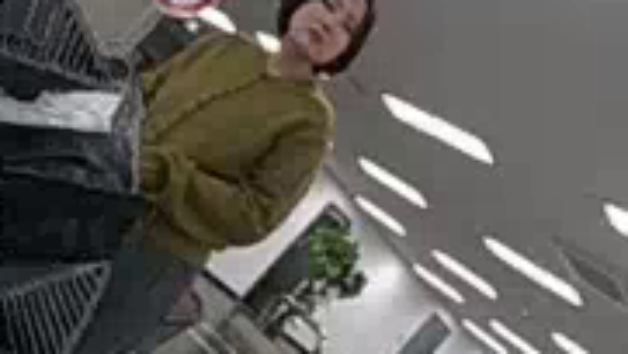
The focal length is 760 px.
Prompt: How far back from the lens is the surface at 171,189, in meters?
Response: 1.72 m

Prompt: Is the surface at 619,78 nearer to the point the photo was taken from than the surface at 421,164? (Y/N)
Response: Y

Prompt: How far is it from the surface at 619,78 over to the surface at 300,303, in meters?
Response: 5.36 m

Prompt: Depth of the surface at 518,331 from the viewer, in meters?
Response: 7.95 m

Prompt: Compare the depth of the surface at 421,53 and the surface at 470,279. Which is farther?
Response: The surface at 470,279

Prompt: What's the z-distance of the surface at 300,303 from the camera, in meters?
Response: 8.29 m

